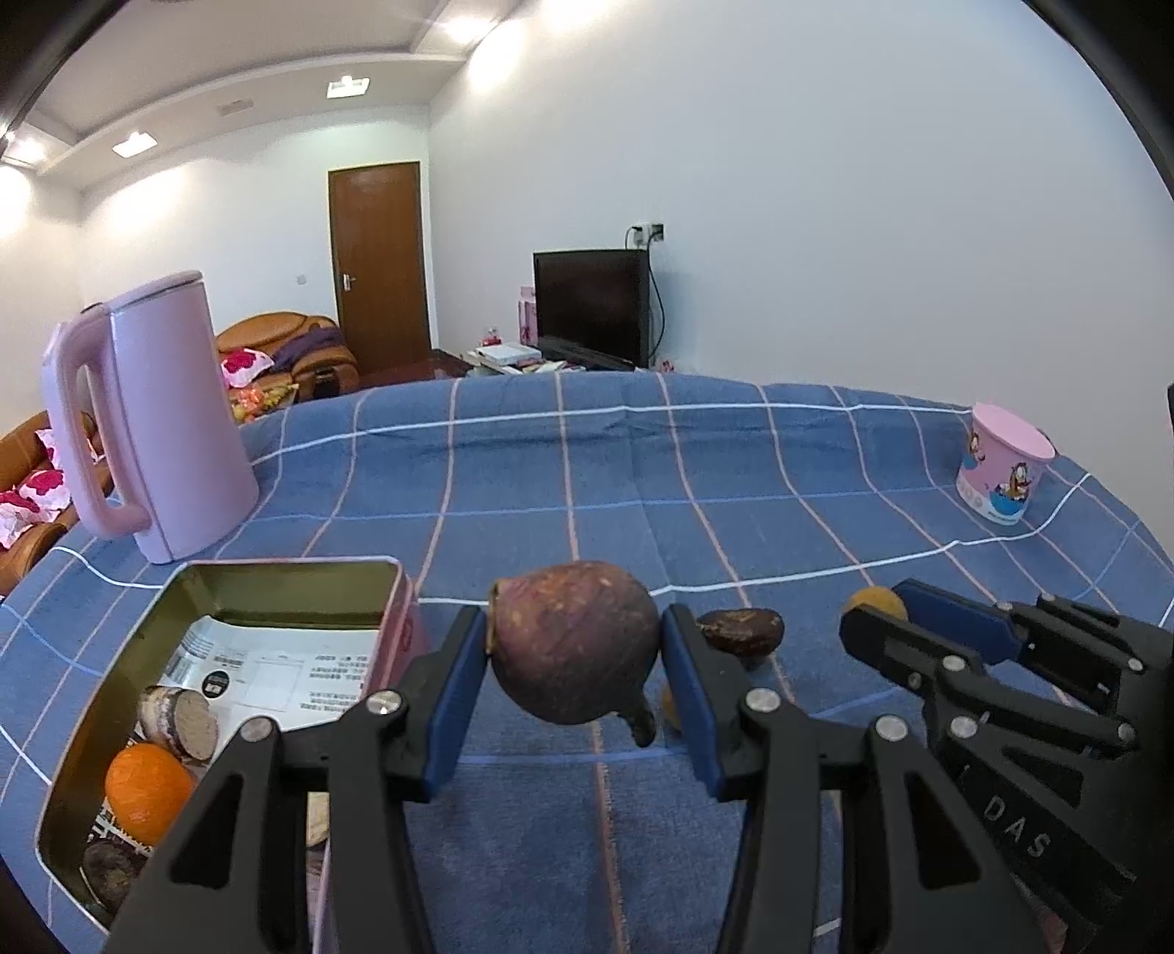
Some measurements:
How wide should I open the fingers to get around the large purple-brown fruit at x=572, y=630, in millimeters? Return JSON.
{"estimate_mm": 43}

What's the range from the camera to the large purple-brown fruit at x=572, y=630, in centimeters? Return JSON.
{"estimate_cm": 10.4}

